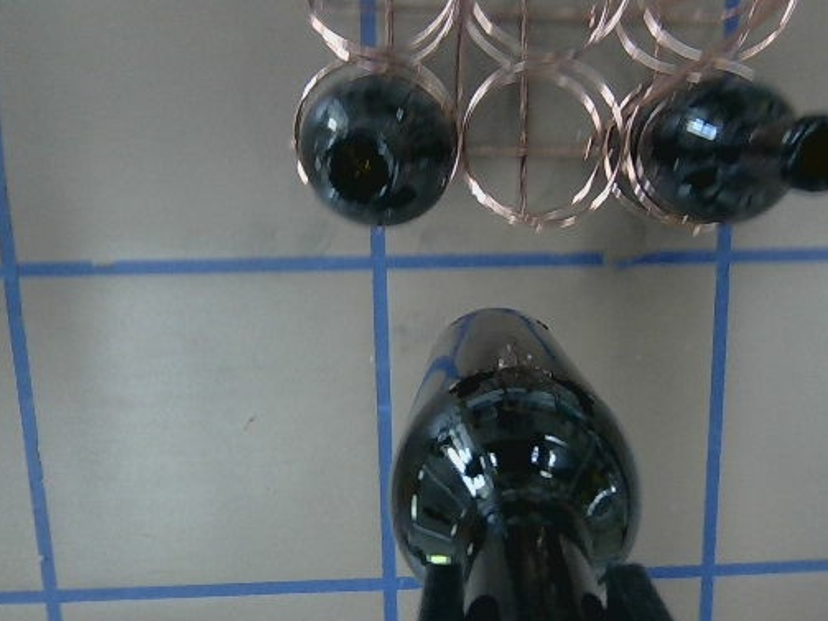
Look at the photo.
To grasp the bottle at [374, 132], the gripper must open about 2.8 inches.
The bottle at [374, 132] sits 9.9 inches from the camera.
